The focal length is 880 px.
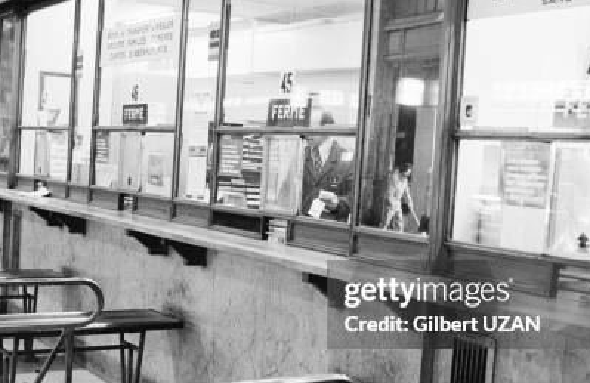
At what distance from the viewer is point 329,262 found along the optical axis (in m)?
4.14

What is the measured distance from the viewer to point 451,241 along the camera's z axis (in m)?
3.81

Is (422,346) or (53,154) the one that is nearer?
(422,346)

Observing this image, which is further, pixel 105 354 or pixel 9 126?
pixel 9 126

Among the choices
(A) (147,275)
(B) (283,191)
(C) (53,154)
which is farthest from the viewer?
(C) (53,154)

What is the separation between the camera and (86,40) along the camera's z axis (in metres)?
7.19

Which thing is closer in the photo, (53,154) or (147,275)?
(147,275)

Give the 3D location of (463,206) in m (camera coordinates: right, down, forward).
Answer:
(0.72, 0.06, 3.83)

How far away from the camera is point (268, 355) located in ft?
15.3

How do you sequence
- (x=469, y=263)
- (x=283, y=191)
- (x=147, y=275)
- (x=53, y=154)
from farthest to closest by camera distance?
1. (x=53, y=154)
2. (x=147, y=275)
3. (x=283, y=191)
4. (x=469, y=263)

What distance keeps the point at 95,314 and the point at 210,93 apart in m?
2.00

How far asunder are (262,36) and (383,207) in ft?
15.1

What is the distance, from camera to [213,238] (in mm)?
4908

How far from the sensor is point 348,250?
4349 mm

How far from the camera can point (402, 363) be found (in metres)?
3.90

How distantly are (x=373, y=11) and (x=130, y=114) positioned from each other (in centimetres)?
272

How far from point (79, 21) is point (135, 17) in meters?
1.08

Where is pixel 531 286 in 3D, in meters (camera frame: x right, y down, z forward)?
(0.93, 0.37, 3.52)

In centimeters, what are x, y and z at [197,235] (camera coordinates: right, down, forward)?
(-56, 25, 502)

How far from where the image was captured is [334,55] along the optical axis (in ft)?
24.5

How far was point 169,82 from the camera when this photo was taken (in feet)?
19.6

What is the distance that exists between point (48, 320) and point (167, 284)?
1609 mm

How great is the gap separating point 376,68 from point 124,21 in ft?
9.44
